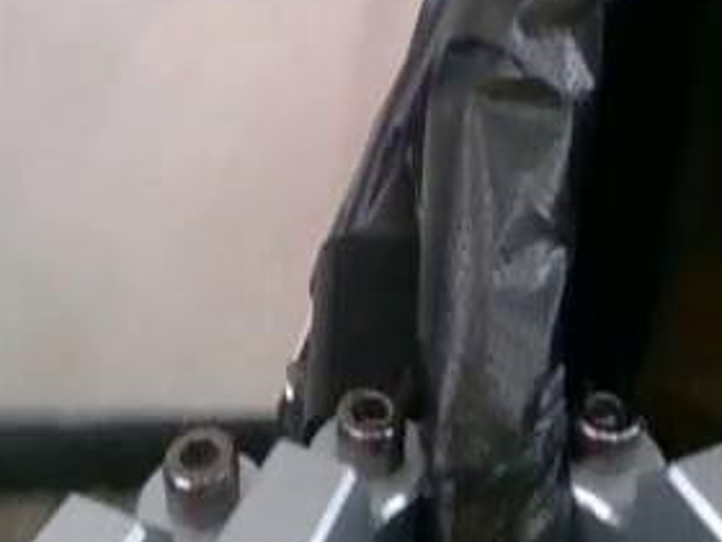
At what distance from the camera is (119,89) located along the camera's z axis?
0.385 metres

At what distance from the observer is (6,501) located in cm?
49.9

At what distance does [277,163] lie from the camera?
0.431m

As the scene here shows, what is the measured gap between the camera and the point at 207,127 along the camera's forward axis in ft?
1.341

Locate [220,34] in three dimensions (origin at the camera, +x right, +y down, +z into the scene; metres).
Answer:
(-0.064, -0.081, 0.383)

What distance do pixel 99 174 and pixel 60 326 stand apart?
0.081 m

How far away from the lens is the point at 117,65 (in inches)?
14.90

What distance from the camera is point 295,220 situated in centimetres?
45.4

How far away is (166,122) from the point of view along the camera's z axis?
1.319 feet

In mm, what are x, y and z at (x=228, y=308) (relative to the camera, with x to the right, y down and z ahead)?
(-75, 16, 477)

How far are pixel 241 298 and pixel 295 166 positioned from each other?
7.3 centimetres

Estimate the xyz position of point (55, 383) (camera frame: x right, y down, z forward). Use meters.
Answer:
(-0.172, 0.047, 0.478)

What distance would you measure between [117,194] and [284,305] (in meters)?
0.112

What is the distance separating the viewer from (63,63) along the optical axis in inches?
14.65

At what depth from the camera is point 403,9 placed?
399mm

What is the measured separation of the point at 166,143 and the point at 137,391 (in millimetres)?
137
